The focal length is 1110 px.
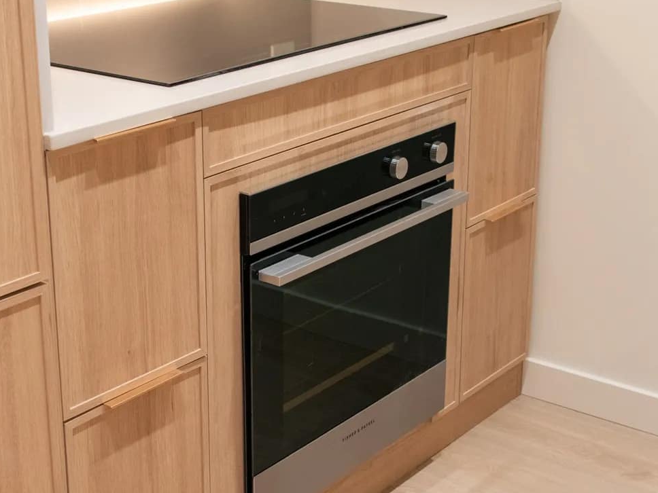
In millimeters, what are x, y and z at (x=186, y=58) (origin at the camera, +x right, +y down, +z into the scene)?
(-242, -319, 1886)

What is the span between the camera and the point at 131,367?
1685mm

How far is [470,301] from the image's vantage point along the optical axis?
2.52 m

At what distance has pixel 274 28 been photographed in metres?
2.16

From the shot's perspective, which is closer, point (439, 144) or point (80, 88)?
point (80, 88)

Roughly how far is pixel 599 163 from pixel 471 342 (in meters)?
0.52

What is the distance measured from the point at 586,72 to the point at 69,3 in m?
1.17

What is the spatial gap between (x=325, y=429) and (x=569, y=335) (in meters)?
0.91

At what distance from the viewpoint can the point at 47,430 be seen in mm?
1564

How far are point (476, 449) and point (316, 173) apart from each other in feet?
3.25

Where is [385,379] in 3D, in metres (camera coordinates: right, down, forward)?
(0.12, 0.27, 2.26)

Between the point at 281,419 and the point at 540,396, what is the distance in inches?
42.7

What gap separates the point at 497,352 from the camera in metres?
2.67

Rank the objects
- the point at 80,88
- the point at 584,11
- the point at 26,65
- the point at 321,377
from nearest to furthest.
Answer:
the point at 26,65 → the point at 80,88 → the point at 321,377 → the point at 584,11

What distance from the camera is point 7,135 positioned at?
141 cm

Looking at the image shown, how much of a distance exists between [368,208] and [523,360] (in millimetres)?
922

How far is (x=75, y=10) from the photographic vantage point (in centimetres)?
229

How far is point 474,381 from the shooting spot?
2.60 metres

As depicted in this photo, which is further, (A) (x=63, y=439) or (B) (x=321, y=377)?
(B) (x=321, y=377)

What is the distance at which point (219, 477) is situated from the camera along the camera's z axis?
190 centimetres

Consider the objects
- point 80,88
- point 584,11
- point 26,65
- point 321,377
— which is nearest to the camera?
point 26,65

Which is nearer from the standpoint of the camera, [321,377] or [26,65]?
[26,65]

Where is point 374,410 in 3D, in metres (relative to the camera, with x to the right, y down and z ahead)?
(0.09, 0.33, 2.23)
